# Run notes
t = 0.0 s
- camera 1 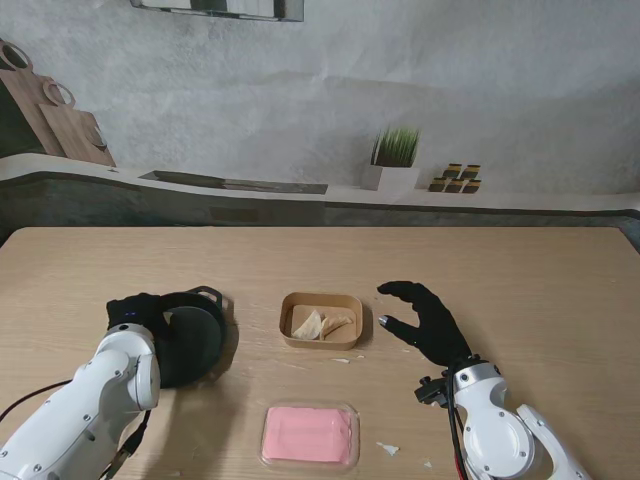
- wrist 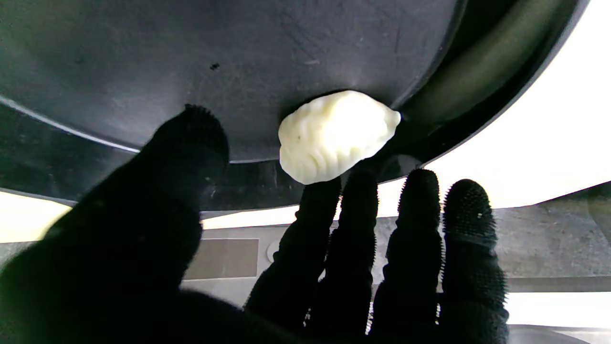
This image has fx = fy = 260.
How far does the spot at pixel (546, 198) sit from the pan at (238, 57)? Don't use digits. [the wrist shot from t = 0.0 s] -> Fifty-four centimetres.
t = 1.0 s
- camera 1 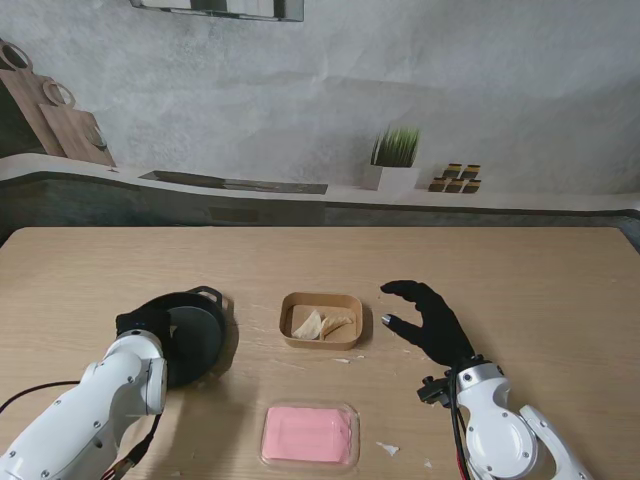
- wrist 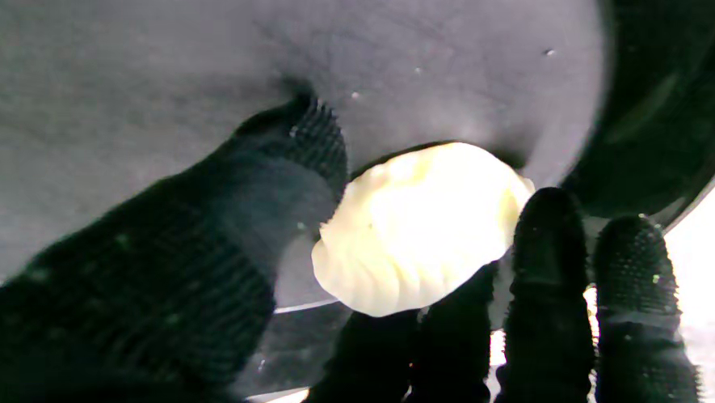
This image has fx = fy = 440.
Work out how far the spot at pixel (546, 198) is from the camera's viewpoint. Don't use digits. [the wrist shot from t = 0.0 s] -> Forty-three centimetres.
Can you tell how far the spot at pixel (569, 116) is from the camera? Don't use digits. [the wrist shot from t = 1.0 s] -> Twelve centimetres.
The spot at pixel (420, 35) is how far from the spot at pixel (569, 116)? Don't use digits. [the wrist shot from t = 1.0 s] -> Five centimetres.
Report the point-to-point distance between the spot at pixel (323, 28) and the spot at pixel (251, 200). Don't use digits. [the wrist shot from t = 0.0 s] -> Twelve centimetres.
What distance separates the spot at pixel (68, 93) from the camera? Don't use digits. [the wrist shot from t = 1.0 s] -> Nine centimetres.
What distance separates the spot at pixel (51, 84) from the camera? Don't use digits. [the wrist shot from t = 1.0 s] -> Nine centimetres.
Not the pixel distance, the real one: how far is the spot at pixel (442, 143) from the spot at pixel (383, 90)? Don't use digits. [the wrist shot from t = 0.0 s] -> Four centimetres.
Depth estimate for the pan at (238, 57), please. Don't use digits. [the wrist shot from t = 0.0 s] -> Ten centimetres.
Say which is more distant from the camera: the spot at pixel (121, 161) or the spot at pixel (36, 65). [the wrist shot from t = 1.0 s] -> The spot at pixel (121, 161).
